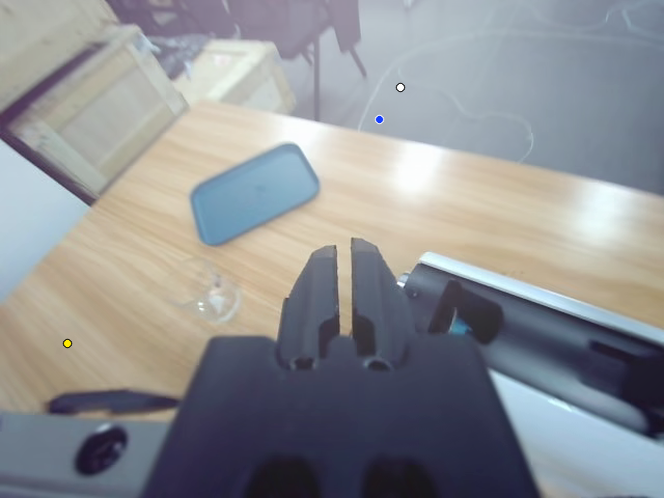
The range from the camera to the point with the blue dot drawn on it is six feet.
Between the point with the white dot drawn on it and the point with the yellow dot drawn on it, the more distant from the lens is the point with the white dot drawn on it.
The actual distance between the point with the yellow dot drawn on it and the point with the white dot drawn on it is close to seven feet.
